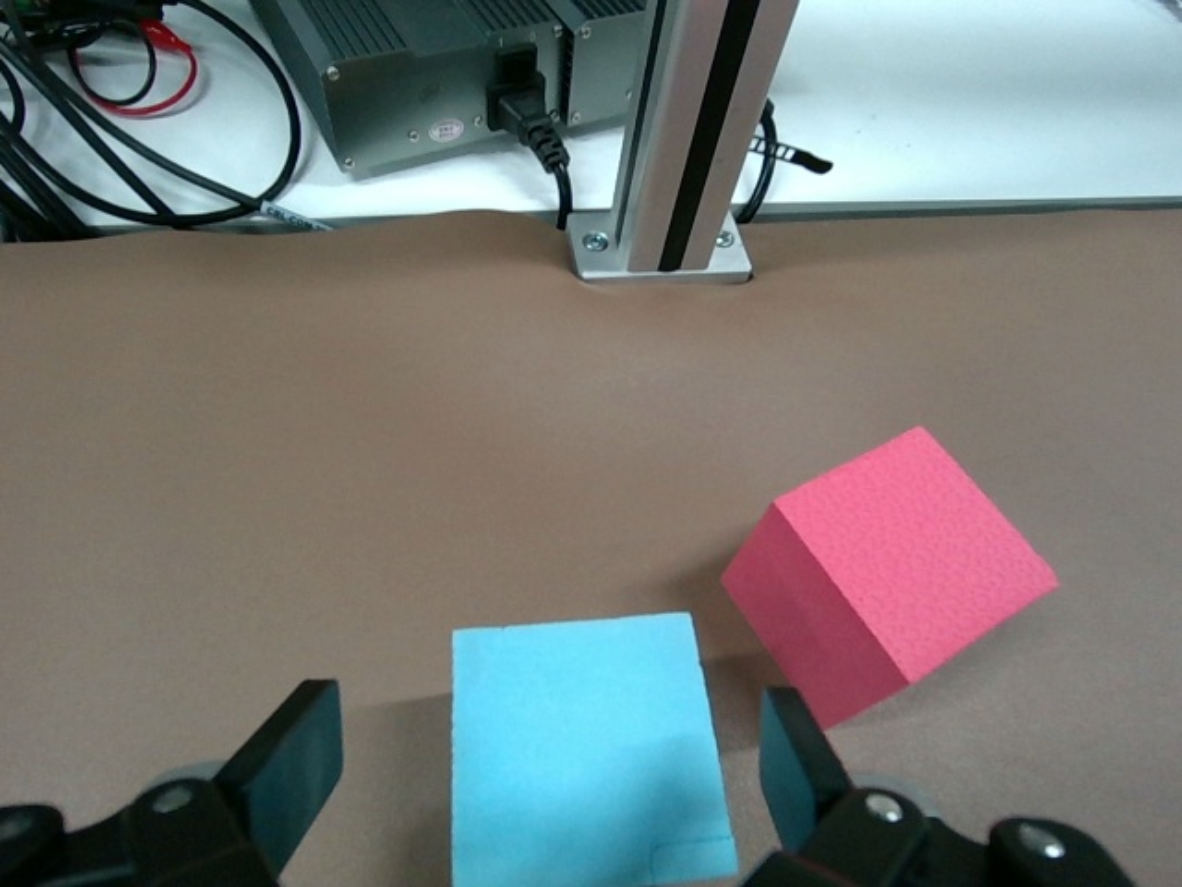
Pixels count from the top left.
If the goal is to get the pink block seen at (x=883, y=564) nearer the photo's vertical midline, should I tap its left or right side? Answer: right
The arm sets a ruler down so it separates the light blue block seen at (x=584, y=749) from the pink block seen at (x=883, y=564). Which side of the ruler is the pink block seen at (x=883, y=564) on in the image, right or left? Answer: right
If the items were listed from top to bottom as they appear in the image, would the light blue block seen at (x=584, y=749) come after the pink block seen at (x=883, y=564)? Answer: yes
